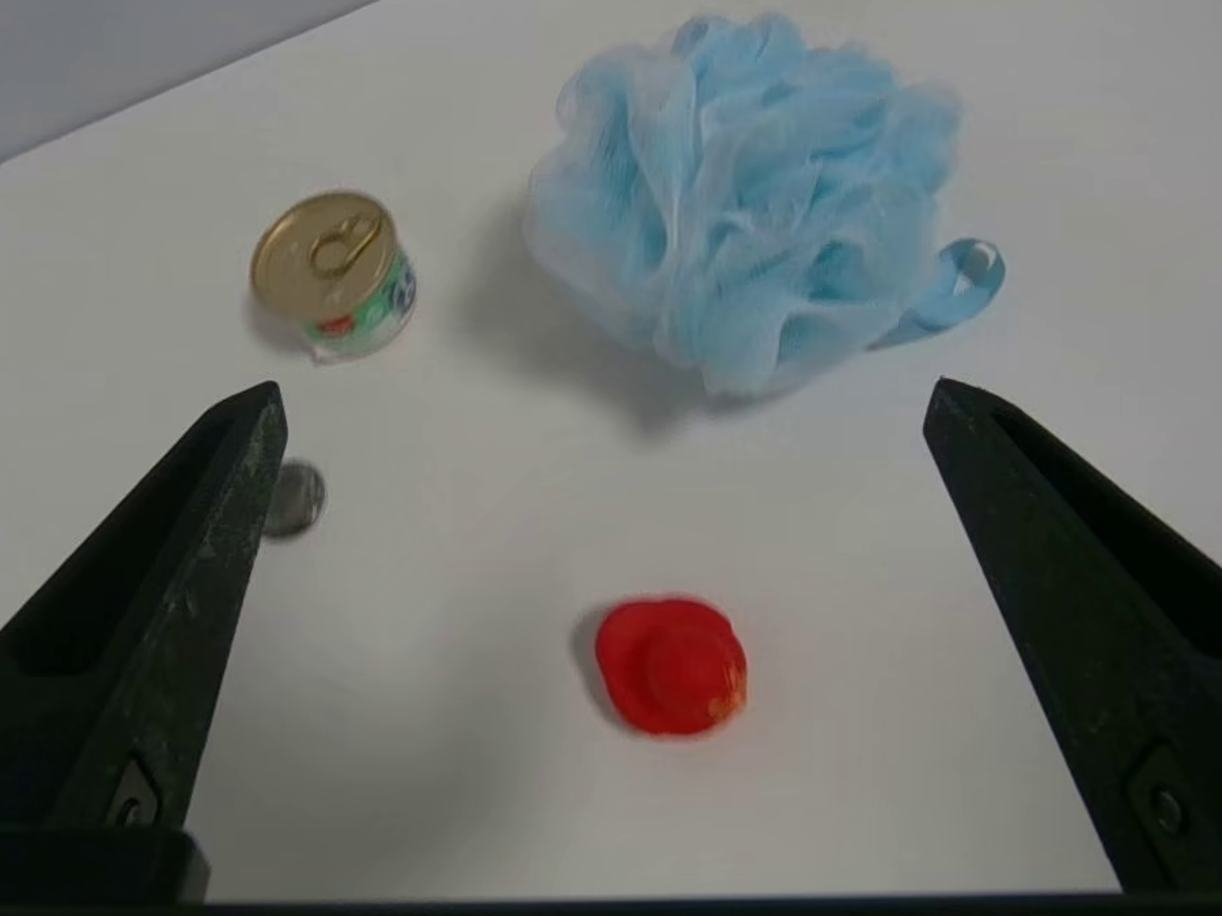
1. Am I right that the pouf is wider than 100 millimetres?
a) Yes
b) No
a
